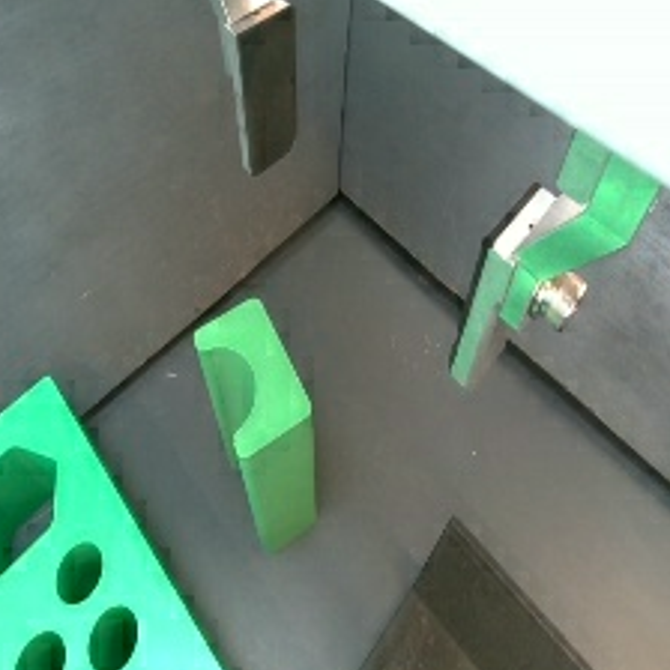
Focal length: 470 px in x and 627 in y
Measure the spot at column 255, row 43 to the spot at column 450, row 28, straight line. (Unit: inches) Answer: Close to 3.4 in.
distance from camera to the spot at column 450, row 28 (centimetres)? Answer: Roughly 7.4 cm from the viewpoint.
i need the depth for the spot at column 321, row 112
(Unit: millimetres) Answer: The camera is 394 mm from the spot at column 321, row 112.
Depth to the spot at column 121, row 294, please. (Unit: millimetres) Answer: About 316 mm.
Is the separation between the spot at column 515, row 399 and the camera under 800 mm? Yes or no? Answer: yes
